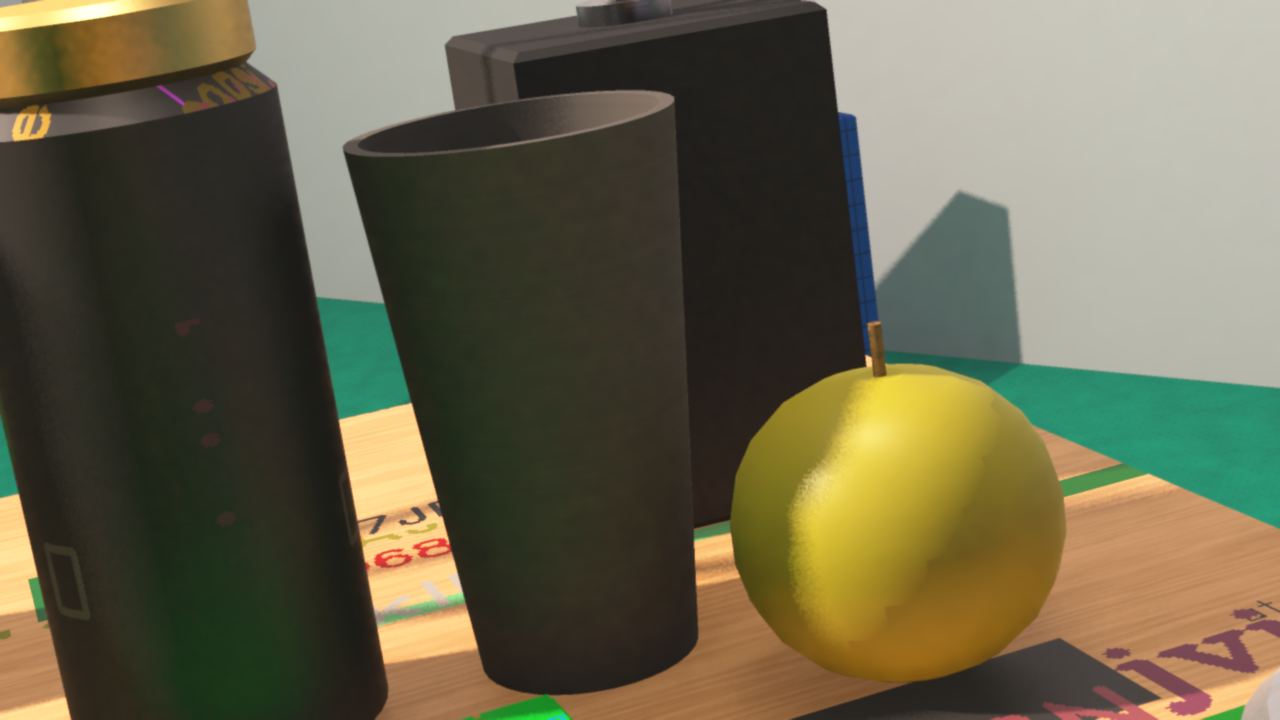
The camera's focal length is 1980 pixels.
[INFO] point (21, 238) observed depth: 33.7cm
[INFO] Euclidean distance the cup @ (547, 372) to point (21, 238): 9.7cm
[INFO] the cup @ (547, 372) z-depth: 37.0cm
